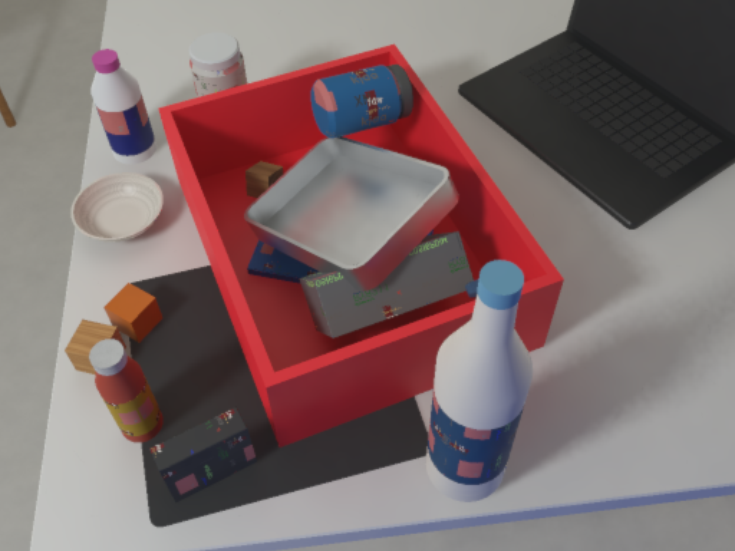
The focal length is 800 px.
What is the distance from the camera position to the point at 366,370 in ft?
2.45

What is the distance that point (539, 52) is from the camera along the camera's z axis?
1.15 metres

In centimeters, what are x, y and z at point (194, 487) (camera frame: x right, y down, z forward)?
(-16.3, 20.0, 75.7)

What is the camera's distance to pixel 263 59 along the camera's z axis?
116.9cm

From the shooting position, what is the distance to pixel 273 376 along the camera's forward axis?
706 mm

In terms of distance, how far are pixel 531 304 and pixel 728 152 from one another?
42.9 centimetres

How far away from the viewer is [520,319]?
2.601 ft

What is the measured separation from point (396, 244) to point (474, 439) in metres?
0.21

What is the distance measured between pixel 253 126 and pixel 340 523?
492 mm

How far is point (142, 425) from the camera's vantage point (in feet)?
2.55

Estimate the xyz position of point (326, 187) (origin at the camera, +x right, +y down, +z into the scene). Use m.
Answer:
(-0.047, -0.102, 0.923)

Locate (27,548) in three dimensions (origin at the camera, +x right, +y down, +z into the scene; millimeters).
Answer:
(-653, 526, 1544)

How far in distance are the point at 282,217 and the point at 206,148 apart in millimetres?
150

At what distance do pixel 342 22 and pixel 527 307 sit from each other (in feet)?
2.10

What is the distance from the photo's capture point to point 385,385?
784mm

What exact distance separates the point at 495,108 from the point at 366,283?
1.389 ft

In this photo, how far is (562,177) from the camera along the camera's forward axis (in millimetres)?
1016

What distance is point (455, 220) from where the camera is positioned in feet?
3.14
